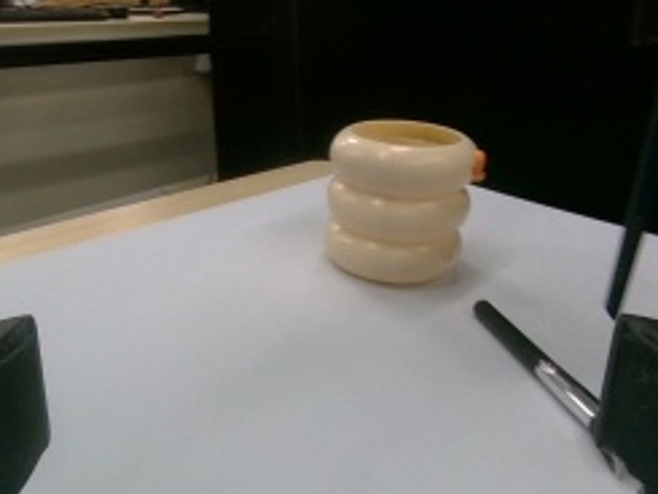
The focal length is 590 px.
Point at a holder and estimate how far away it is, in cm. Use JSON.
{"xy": [398, 202], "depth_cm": 38.5}
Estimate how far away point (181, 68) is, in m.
1.77
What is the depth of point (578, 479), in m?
0.26
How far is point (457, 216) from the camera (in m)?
0.40
